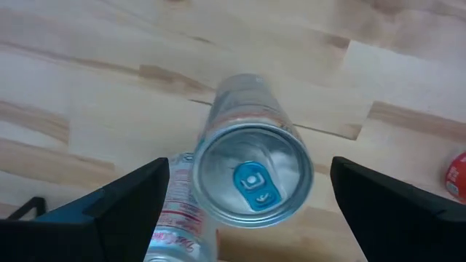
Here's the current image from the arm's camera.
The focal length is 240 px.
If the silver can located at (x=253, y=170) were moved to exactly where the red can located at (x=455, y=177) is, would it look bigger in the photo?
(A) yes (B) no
(B) no
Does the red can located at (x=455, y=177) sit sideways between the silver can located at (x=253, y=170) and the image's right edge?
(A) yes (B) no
(A) yes
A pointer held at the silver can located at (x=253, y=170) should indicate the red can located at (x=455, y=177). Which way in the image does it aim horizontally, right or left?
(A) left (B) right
(B) right
